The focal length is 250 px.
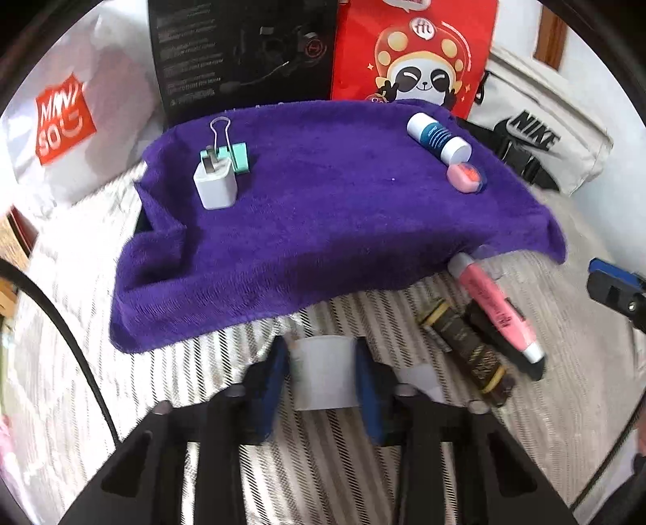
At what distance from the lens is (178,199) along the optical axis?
0.537 ft

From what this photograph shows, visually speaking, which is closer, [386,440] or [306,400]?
[386,440]

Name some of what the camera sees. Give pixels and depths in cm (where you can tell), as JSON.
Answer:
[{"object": "purple towel", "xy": [323, 226], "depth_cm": 16.4}, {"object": "white-and-blue bottle", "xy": [438, 137], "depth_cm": 20.8}, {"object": "small pink case", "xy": [464, 176], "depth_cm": 18.8}, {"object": "teal binder clip", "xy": [232, 152]}, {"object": "dark gold-patterned bar", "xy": [464, 347], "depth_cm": 11.9}, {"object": "pink pen", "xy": [496, 307], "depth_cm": 12.0}]

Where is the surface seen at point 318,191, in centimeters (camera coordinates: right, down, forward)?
(-0.1, -6.9, 18.3)

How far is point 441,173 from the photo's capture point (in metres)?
0.213

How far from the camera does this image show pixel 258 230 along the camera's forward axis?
0.160m

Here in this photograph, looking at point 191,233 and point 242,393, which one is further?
point 191,233

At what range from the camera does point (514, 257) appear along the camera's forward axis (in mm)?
169

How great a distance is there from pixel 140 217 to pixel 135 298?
0.208 ft

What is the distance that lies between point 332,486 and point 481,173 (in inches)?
10.92

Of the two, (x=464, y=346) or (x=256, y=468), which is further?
(x=464, y=346)

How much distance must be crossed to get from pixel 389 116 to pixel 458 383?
28.3cm

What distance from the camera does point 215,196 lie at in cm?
15.9

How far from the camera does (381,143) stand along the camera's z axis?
23.2 centimetres

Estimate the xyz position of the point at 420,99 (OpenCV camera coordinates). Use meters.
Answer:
(0.134, -0.237, 0.241)

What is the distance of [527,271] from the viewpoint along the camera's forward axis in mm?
162

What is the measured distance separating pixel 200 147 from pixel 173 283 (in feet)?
0.573

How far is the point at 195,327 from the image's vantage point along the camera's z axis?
0.116 m
